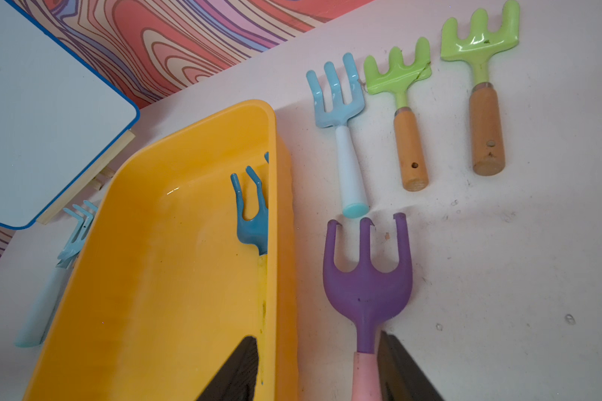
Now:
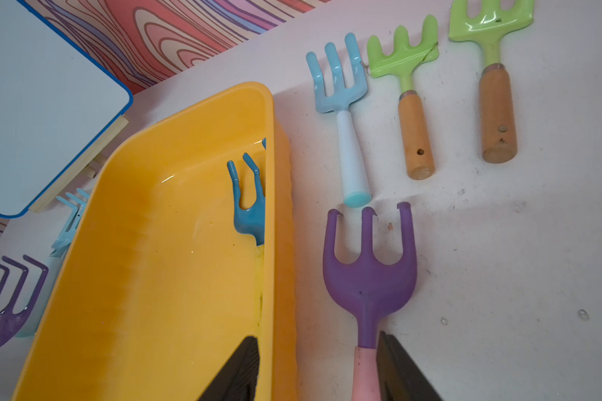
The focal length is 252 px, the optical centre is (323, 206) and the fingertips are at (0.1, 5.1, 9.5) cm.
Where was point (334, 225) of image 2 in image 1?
[333, 235]
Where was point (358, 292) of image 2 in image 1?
[356, 300]
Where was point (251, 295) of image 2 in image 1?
[254, 303]
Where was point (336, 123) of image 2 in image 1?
[335, 137]
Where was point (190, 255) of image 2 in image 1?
[194, 265]
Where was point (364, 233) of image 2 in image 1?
[362, 242]
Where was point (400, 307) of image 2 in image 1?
[397, 313]
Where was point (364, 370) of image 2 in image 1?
[363, 375]
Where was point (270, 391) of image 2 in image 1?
[274, 396]
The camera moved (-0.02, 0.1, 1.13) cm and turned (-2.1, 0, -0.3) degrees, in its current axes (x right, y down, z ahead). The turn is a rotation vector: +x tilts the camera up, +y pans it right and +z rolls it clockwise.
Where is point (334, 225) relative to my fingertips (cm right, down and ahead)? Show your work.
In image 1: (333, 235)
Lens distortion: small
Corrected for the turn = (333, 235) rotated by (2.1, 0, 0.3) degrees = (333, 226)
Parallax in x = 333 - 334 = -1 px, too small to triangulate
Estimated depth ≈ 21.9 cm
Right of the camera = (x - centre x) · depth / focal length = (334 - 323) · 21.9 / 252 = 1.0 cm
Down from the camera = (y - centre y) · depth / focal length = (225 - 206) · 21.9 / 252 = 1.7 cm
Offset = (right, down, depth) - fingertips = (1.0, 1.7, 21.9) - (0.1, 5.1, 9.5) = (0.9, -3.4, 12.4) cm
Between the fingers? no
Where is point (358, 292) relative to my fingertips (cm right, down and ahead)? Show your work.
In image 1: (356, 300)
Lens distortion: small
Corrected for the turn = (356, 300) rotated by (2.1, 0, 0.3) degrees = (355, 290)
Parallax in x = 355 - 358 = -3 px, too small to triangulate
Estimated depth ≈ 18.4 cm
Right of the camera ≈ 2.6 cm
Down from the camera ≈ 5.9 cm
Offset = (right, down, depth) - fingertips = (2.6, 5.9, 18.4) - (0.1, 5.1, 9.5) = (2.5, 0.8, 8.9) cm
Between the fingers? no
